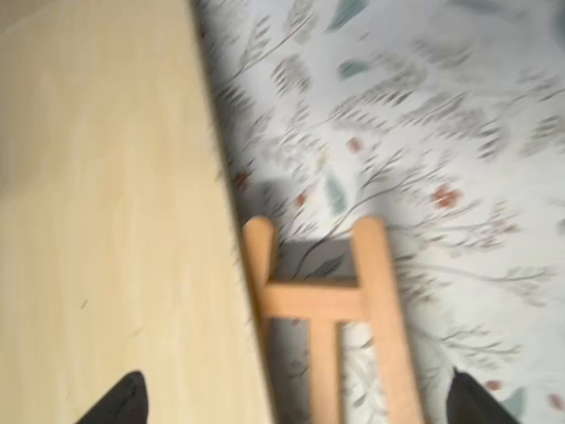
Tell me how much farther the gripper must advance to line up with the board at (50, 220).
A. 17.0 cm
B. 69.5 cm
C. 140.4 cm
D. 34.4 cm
A.
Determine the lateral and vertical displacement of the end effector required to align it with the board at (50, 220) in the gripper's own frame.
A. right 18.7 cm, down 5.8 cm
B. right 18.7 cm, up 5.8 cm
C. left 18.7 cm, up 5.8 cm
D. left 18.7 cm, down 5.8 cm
D.
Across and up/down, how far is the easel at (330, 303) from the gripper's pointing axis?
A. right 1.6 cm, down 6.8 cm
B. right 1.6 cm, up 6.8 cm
A.
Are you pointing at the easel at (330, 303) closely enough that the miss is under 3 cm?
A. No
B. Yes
A.
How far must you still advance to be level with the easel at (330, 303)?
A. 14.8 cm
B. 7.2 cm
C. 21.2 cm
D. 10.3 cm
D.
